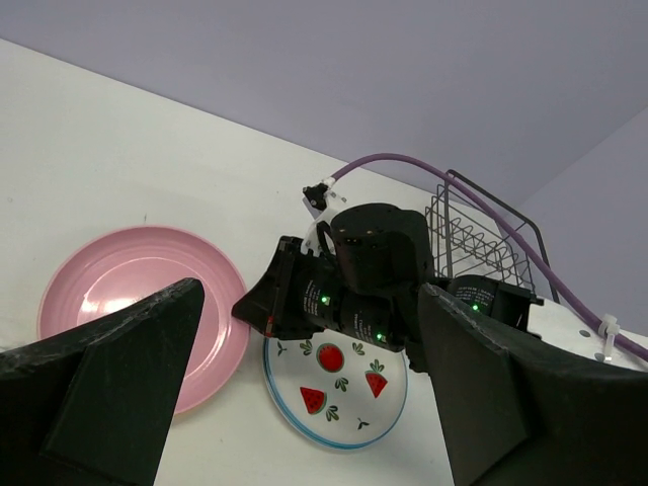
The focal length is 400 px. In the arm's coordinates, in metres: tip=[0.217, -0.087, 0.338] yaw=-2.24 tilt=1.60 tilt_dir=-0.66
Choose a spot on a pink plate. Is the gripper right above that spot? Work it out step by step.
Pink plate: pixel (123, 267)
Where the gripper would land: (140, 465)
Offset right in the image: about -0.078 m
Offset up in the image: about 0.187 m
Image right, in the arm's axes = (cos(yaw), sin(yaw)) = (cos(-2.24), sin(-2.24)) = (-0.620, -0.784)
Image up, in the arm's axes = (-sin(yaw), cos(yaw)) = (0.784, -0.620)
Move = offset right * image right + offset up * image up = -0.078 * (-0.620, -0.784) + 0.187 * (0.784, -0.620) = (0.195, -0.055) m
Goal = tip + move = (0.217, -0.087) + (0.195, -0.055) = (0.412, -0.142) m
Distance to move = sqrt(0.195^2 + (-0.055)^2) = 0.203 m
Lined up (within 0.02 m)? 0.203 >= 0.02, so no
